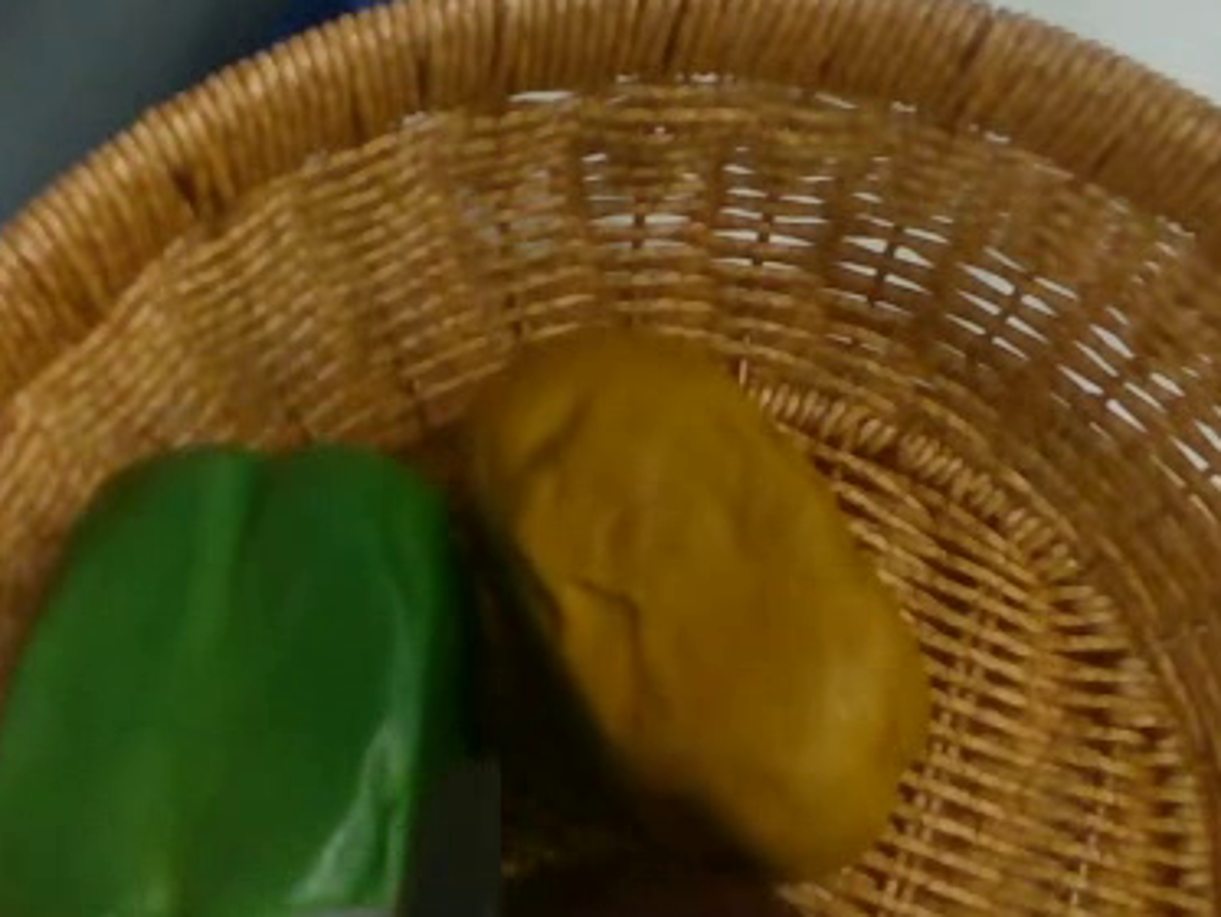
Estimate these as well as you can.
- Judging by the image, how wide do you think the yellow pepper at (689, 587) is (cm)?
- approx. 4.9 centimetres
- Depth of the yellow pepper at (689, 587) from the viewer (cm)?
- approx. 28.8 centimetres
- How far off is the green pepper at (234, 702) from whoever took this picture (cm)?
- approx. 27.1 centimetres
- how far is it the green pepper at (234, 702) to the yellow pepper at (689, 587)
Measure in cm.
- approx. 6.7 centimetres
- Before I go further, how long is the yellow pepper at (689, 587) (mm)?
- approx. 90 millimetres
